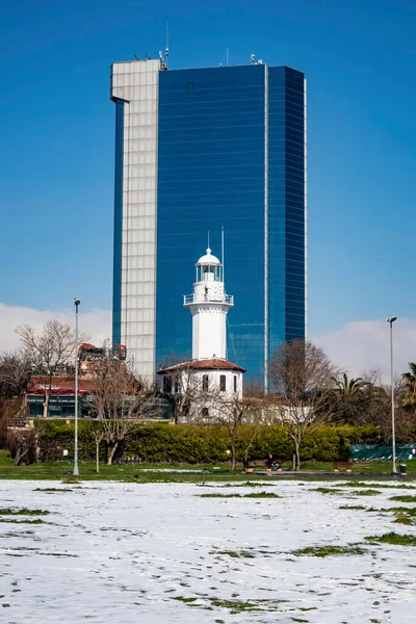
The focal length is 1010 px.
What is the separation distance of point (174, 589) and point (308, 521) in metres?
12.5

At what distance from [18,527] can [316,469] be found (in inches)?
1932

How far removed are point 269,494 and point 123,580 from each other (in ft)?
76.1

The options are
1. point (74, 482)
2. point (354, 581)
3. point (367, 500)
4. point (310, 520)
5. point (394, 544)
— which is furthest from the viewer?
point (74, 482)

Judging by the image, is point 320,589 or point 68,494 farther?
point 68,494

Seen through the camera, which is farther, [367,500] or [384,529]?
[367,500]

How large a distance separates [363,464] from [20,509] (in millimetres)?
52718

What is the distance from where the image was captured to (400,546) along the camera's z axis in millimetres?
22469

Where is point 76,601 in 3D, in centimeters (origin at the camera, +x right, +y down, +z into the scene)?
(-189, 417, 1461)

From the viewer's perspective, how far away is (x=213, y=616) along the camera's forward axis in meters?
14.1

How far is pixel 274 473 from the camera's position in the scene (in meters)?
62.2

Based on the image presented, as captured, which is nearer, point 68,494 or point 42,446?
point 68,494

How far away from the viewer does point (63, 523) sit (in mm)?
25938

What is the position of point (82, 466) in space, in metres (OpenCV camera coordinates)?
(-8.51, 10.49, 68.94)

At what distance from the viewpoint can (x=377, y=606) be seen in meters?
15.0

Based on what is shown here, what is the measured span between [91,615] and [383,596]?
485cm

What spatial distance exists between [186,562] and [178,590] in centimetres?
321

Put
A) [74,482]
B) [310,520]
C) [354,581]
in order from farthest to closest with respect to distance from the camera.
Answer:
[74,482] > [310,520] > [354,581]

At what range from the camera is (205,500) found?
35.8 metres

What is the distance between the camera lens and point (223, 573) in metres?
18.0

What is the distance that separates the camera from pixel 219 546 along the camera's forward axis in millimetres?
21891

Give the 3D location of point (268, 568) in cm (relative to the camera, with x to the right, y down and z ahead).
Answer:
(112, 473, 1870)

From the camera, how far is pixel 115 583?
1631 centimetres
